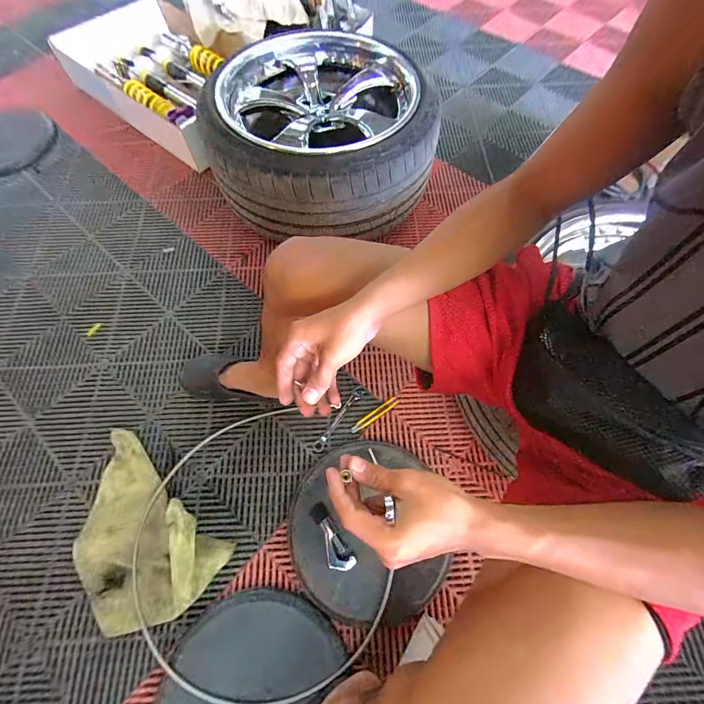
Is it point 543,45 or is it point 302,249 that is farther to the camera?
point 543,45

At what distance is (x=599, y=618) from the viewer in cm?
28.4

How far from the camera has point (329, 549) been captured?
2.194 ft

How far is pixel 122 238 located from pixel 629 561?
4.267ft

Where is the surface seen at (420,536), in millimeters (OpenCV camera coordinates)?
(52, 141, 268)

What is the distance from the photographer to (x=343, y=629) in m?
0.66

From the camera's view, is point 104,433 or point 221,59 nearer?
point 104,433

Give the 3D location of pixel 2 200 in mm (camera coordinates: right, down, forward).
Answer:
(-1107, -481, 1103)

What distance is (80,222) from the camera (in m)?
1.08

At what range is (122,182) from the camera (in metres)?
1.15

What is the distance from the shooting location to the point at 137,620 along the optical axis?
0.65m

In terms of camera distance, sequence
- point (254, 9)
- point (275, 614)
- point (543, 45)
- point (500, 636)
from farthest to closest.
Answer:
point (543, 45)
point (254, 9)
point (275, 614)
point (500, 636)

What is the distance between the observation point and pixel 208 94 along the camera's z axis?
885mm

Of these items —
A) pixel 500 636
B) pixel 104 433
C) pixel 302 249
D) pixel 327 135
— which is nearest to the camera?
pixel 500 636

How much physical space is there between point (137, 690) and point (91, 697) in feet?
0.27

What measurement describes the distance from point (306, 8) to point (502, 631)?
6.145 feet

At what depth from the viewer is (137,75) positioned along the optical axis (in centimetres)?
132.8

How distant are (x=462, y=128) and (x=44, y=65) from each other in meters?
1.44

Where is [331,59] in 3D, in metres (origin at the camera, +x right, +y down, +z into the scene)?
(-0.060, -0.854, 1.017)

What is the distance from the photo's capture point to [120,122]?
120.4 centimetres

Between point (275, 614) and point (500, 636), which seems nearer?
point (500, 636)

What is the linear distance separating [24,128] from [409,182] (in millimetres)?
1296

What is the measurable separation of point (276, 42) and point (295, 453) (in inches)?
44.52
